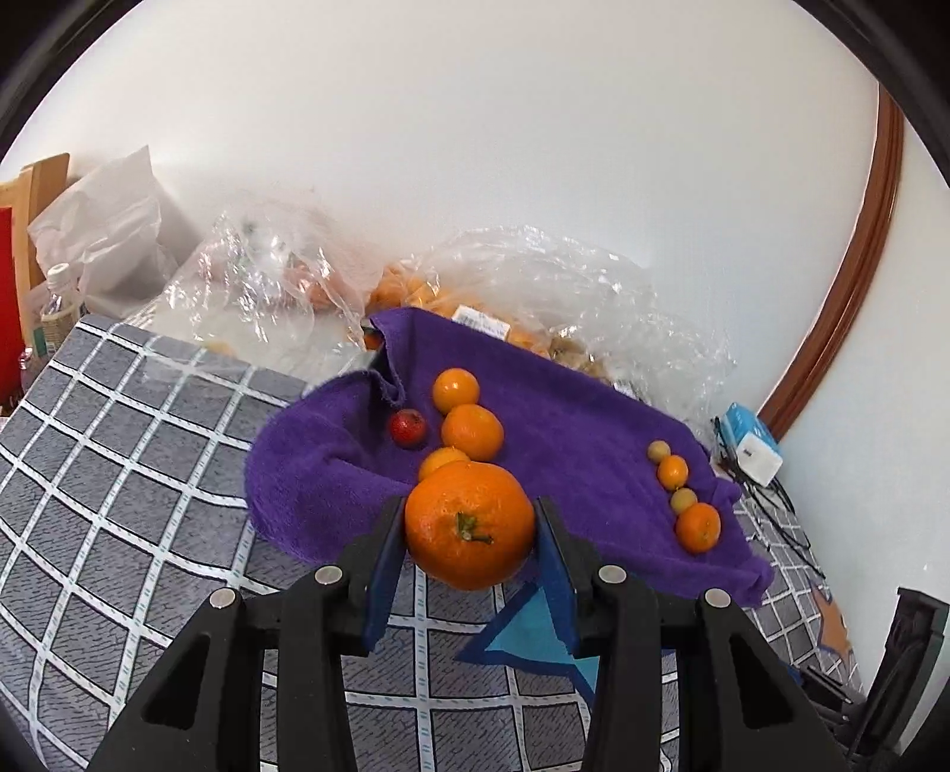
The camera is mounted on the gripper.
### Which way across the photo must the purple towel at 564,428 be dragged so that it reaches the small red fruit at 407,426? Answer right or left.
left

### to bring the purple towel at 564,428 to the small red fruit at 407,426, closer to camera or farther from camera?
closer

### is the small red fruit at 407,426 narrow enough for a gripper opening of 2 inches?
yep

